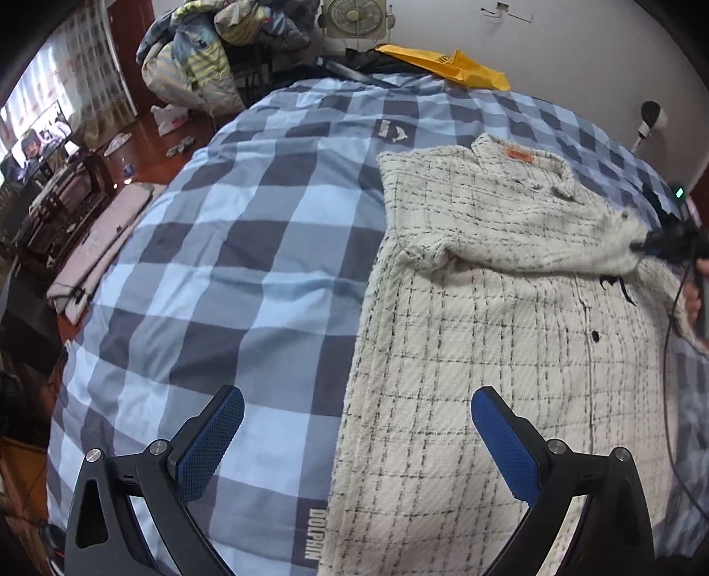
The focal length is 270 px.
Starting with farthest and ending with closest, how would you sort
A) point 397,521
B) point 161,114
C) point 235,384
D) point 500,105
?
point 161,114, point 500,105, point 235,384, point 397,521

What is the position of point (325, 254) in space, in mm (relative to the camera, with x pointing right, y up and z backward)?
(-35, 54, -282)

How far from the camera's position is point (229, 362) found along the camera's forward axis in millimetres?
228

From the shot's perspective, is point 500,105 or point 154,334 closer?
point 154,334

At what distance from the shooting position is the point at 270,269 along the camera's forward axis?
0.273 m

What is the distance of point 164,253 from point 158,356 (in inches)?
5.73

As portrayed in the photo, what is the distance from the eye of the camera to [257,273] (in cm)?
27.2

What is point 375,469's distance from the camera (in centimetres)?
18.4

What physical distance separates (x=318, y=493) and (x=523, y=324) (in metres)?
0.240

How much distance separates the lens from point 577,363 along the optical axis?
0.702 feet

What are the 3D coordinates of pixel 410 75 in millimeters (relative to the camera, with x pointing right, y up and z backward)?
(138, 621, -532)

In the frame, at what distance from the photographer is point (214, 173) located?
359 mm

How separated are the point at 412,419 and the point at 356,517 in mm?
94

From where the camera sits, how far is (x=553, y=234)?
0.293 meters

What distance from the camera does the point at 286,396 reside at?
8.54 inches

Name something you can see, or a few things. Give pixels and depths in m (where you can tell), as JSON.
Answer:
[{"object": "fan", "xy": [354, 17]}, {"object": "yellow bag", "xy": [448, 66]}, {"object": "thin black check", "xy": [496, 319], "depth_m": 0.235}, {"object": "blue checked bed cover", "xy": [248, 247], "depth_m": 0.288}, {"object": "cable", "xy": [666, 355]}]

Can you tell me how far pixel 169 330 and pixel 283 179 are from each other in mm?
247

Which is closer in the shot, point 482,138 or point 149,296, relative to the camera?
point 149,296
